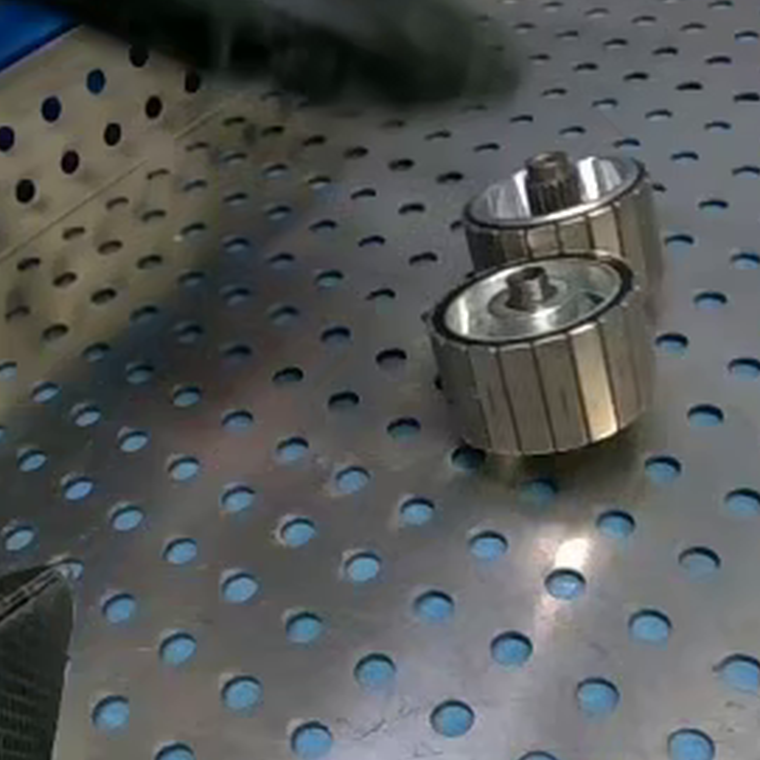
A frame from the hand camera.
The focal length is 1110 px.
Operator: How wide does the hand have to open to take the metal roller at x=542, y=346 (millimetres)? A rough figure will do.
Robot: 35 mm
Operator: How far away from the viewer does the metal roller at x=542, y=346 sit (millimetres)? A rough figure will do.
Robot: 172 mm
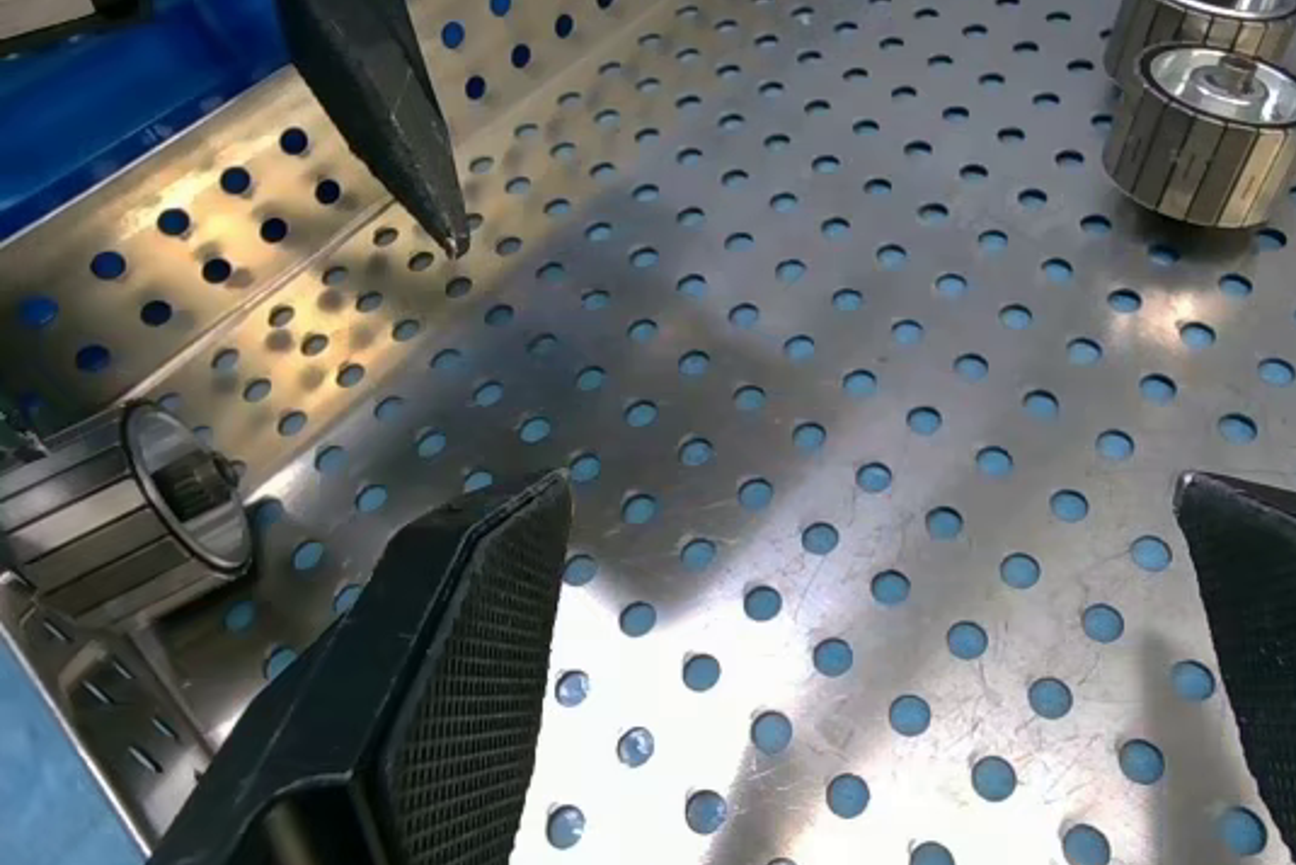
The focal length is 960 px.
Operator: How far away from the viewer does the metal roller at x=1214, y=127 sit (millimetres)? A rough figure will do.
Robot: 166 mm
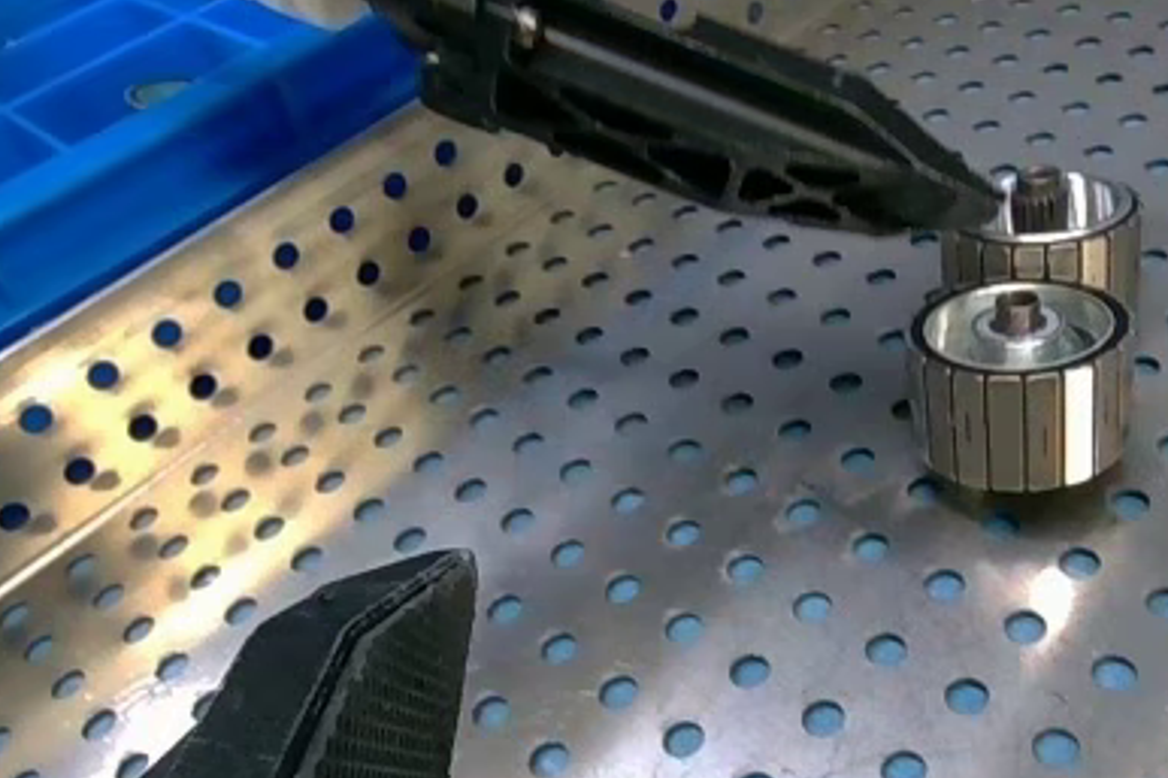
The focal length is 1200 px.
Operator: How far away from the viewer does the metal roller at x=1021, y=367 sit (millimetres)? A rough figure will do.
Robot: 175 mm
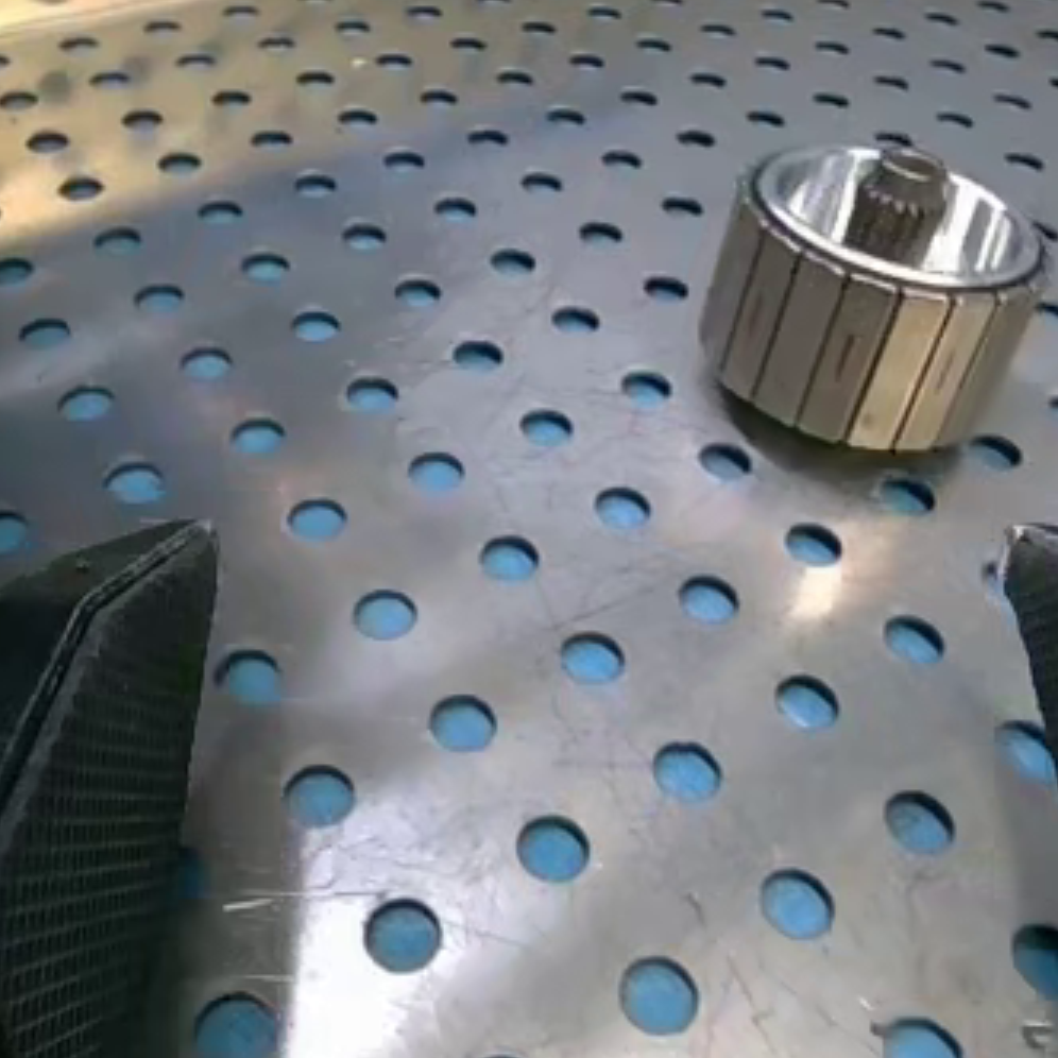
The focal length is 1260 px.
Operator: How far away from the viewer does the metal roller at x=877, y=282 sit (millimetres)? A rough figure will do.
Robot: 138 mm
